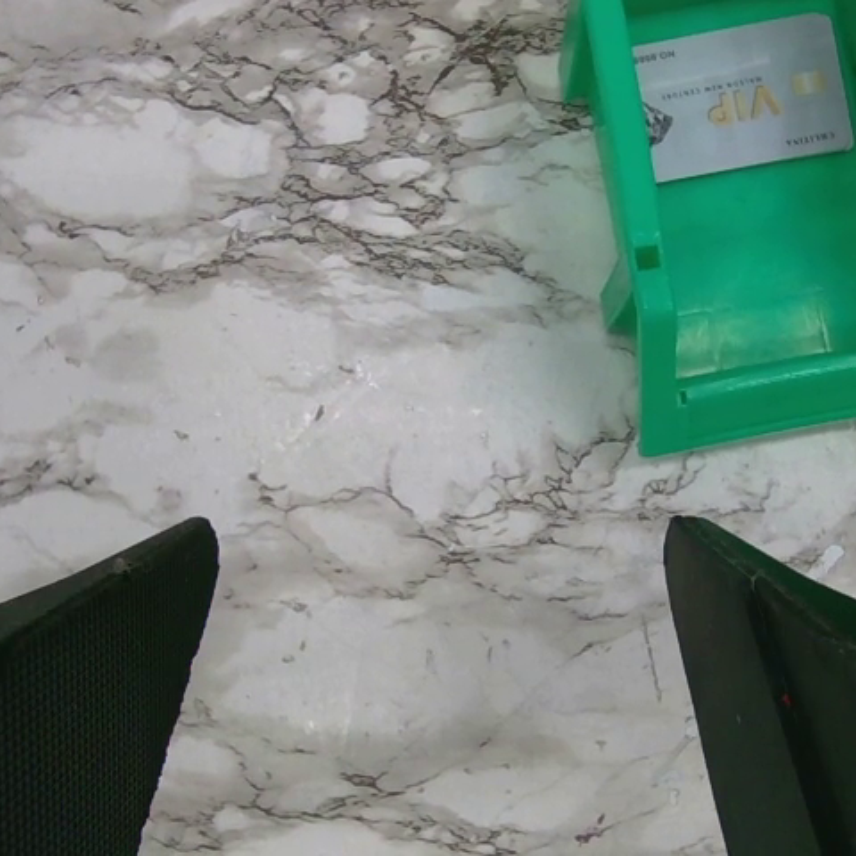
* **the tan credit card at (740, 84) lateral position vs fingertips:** Right 4 inches
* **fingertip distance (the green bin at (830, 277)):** 8 inches
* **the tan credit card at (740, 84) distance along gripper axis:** 8 inches
